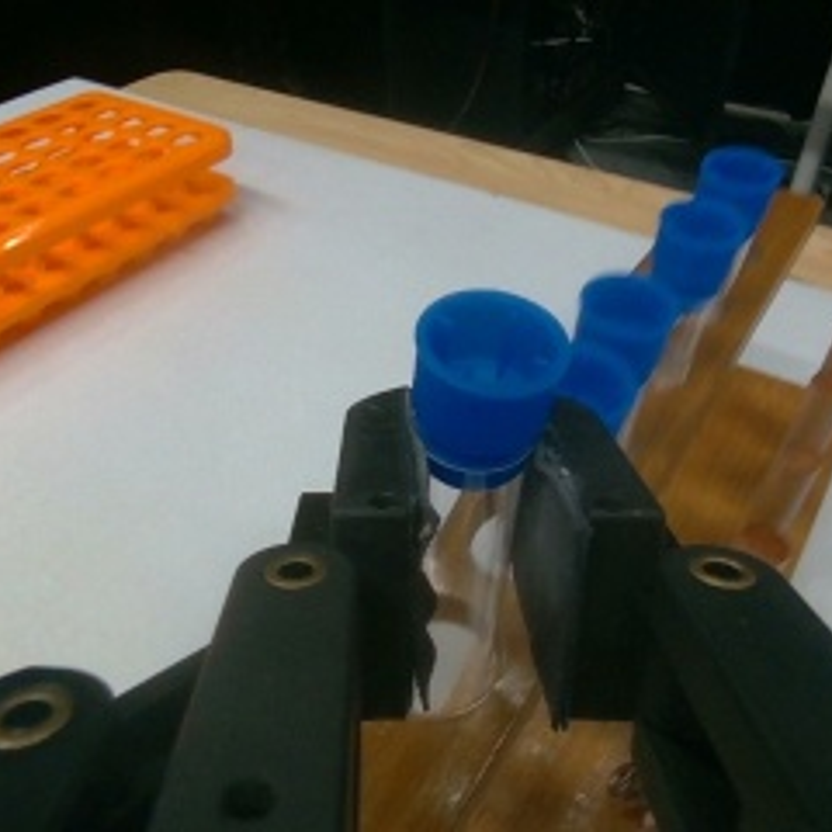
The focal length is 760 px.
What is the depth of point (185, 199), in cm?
39.1
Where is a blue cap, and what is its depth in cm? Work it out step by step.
Position in the image: (740, 175)
Opposite edges: (702, 168), (767, 200)
Size in pixels = √((767 - 702)² + (200 - 168)²) = 72 px
True size ≈ 1.6 cm
Depth = focal length × true size / size in pixels = 760 × 1.6 / 72 = 16.9 cm
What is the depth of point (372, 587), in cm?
7.6
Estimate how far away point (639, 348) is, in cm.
10.4
